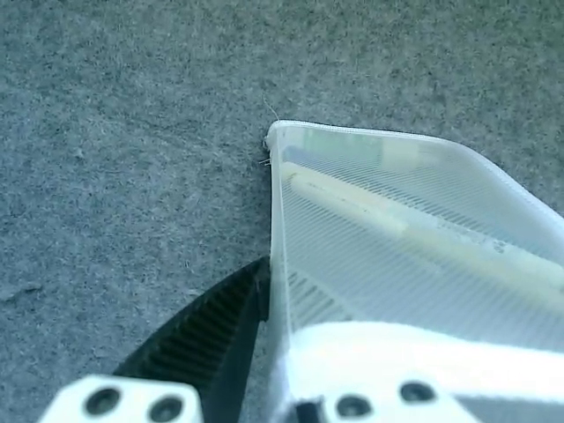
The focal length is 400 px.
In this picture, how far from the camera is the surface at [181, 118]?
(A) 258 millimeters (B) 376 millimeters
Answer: A
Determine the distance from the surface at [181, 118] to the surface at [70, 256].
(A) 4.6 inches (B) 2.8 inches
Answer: A
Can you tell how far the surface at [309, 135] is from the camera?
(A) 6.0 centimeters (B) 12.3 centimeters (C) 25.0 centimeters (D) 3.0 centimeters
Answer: C
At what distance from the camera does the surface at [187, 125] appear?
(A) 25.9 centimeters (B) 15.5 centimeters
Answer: A
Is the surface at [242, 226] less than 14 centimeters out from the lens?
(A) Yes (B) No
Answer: B
